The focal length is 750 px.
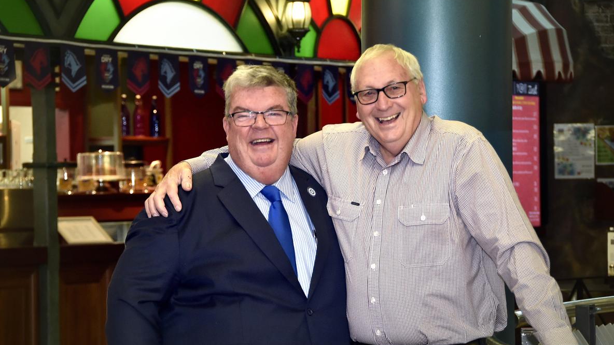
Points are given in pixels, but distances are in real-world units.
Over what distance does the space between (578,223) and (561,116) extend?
47.0 inches

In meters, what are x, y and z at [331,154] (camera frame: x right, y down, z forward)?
(0.08, -0.06, 2.43)

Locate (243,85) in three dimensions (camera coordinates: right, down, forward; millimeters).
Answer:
(-188, -258, 2205)

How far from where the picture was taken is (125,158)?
9221mm

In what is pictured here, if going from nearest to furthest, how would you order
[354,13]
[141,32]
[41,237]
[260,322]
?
[260,322]
[41,237]
[141,32]
[354,13]

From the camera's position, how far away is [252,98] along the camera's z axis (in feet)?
7.19

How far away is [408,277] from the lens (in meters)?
2.11

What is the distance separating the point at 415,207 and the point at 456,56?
765 millimetres

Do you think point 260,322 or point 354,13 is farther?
point 354,13

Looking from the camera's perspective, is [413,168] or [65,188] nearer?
[413,168]

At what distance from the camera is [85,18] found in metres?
6.66

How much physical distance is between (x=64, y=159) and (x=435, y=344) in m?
7.39

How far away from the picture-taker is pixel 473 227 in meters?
2.09

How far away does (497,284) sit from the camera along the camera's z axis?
7.32 ft

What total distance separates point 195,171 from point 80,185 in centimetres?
530

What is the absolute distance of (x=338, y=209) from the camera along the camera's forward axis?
2277 mm

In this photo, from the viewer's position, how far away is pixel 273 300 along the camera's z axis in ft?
6.85

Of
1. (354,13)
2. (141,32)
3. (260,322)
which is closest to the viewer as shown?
(260,322)

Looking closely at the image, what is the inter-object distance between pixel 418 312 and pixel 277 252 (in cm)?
43

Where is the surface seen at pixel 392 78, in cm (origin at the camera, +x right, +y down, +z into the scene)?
(26, -28, 221)

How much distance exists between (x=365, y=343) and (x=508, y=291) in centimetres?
82

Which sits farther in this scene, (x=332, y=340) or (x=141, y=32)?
(x=141, y=32)

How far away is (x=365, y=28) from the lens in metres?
2.85
